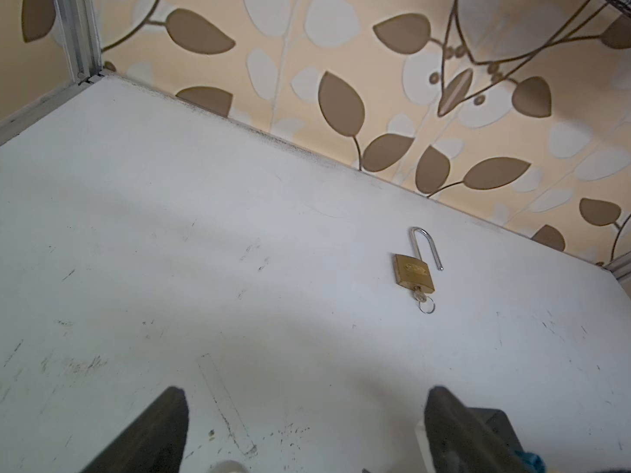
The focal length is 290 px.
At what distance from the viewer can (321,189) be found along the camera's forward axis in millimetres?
486

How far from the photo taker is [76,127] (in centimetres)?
37.4

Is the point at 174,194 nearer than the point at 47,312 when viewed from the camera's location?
No

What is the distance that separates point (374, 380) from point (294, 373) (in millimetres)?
90

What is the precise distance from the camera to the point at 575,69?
0.46m

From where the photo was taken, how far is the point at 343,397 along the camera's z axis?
0.945ft

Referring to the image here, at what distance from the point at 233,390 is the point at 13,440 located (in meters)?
0.15

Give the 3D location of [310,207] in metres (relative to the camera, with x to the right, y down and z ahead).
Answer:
(-0.008, -0.041, 0.446)

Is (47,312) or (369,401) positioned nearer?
(47,312)

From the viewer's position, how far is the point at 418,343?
363mm

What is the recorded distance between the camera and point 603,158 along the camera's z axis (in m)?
0.55

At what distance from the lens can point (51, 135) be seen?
0.35m

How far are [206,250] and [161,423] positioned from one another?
0.27 m

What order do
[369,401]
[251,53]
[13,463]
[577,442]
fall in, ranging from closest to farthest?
[13,463] → [369,401] → [577,442] → [251,53]

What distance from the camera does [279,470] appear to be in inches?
9.16

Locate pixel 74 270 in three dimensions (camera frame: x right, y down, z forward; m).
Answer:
(-0.228, 0.030, 0.267)

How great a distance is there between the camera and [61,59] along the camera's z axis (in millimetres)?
456

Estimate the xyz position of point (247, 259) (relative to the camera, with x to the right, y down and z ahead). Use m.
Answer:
(-0.082, 0.026, 0.346)

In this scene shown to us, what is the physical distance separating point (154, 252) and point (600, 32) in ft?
2.16

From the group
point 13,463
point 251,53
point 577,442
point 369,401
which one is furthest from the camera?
point 251,53

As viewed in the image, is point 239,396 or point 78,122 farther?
point 78,122

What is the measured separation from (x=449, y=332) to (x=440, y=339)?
0.02 meters

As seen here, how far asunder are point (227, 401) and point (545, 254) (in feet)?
2.25
